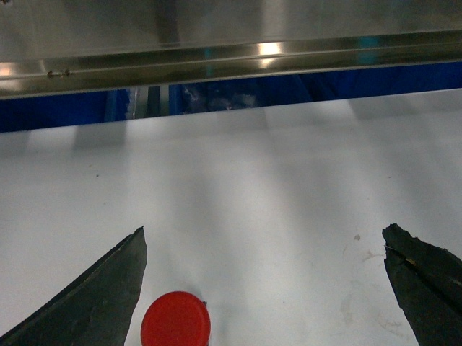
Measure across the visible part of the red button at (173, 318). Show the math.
Actual size ≈ 3.6 cm
Edge pixels: (143, 318), (209, 318)
Size in pixels = 209 - 143 = 66 px
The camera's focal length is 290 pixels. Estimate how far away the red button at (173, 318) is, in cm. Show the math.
Depth = focal length · actual size / size in pixels = 290 · 3.6 / 66 = 15.8 cm
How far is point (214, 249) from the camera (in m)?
0.26
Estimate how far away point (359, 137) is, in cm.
32.5
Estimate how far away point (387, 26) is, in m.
0.23
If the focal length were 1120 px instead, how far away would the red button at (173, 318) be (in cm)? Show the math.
Depth = focal length · actual size / size in pixels = 1120 · 3.6 / 66 = 61.1 cm
